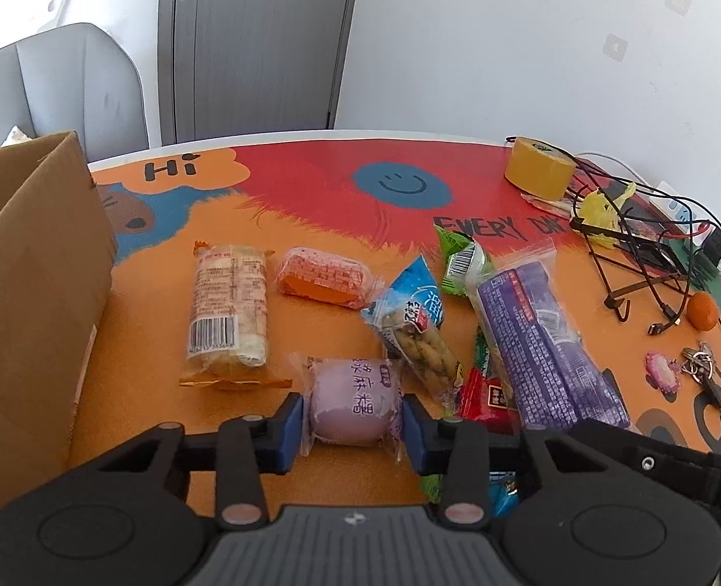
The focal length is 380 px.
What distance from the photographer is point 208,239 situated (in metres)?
0.248

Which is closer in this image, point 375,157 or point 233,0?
point 375,157

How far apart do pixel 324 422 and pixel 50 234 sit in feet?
0.442

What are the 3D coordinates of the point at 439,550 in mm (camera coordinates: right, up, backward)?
(13, -40, -49)

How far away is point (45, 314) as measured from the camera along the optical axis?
107mm

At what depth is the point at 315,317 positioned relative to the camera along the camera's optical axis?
0.214 metres

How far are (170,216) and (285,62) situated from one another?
1660 mm

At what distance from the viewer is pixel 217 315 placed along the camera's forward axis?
0.564ft

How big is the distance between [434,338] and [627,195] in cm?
33.9

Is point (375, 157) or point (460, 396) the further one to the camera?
point (375, 157)

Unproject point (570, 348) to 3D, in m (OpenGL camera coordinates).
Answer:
(0.099, -0.025, -0.157)

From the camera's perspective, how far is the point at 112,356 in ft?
0.551

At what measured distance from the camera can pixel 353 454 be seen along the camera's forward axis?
0.522ft

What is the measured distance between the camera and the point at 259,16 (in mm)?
1320

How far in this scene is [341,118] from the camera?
177.9cm

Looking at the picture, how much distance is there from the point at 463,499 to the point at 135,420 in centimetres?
15.2

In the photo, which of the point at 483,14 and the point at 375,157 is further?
the point at 483,14
